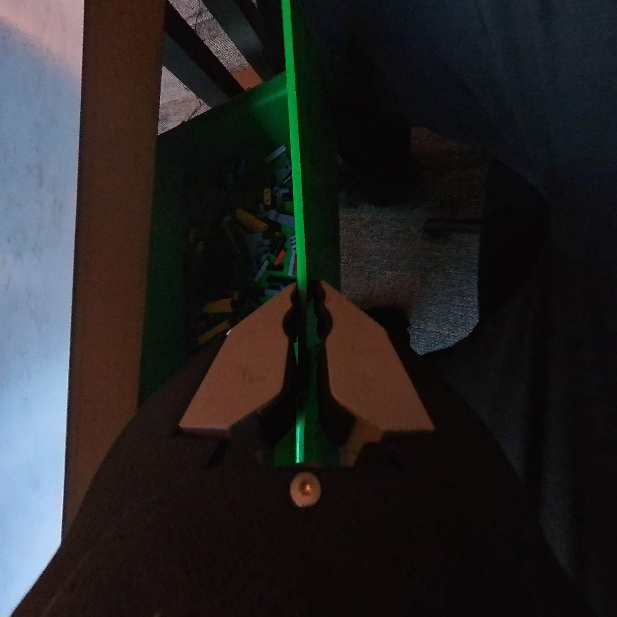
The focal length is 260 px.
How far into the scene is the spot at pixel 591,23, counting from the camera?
Around 0.115m.
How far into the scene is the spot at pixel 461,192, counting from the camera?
Around 0.631m.
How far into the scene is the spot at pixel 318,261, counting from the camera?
Around 0.139m.
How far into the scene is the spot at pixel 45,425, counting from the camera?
Around 0.121m.
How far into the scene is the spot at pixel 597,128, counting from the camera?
Around 0.132m.
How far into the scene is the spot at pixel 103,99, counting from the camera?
Around 0.108m.
